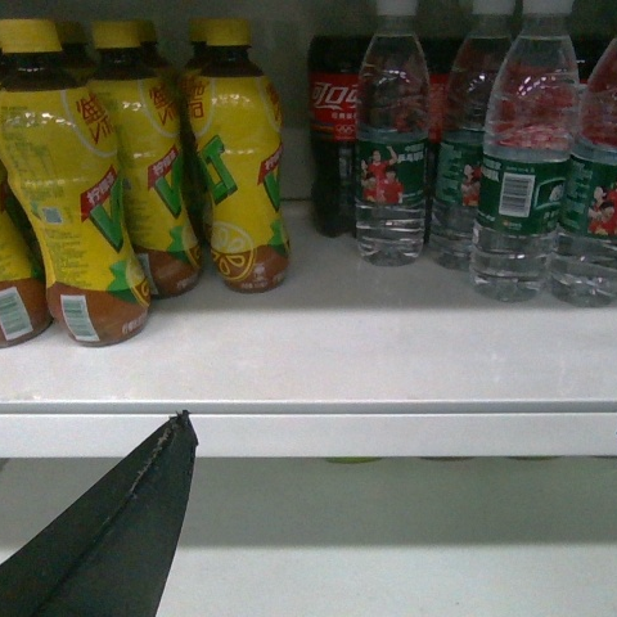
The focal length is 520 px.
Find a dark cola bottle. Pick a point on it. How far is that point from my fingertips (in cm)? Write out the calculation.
Where the fingertips would meet: pixel (400, 437), depth: about 10.0 cm
Dark cola bottle: pixel (332, 143), depth: about 49.0 cm
Forward = object depth - fingertip depth = 49.0 - 10.0 = 39.0 cm
Right of the fingertips: about -3.1 cm
Down from the fingertips: about -19.2 cm
Distance = sqrt(forward^2 + right^2 + down^2) = sqrt(39.0^2 + (-3.1)^2 + (-19.2)^2) = 43.6 cm
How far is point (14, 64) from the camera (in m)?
0.29
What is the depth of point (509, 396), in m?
0.33
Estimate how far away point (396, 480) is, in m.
0.59
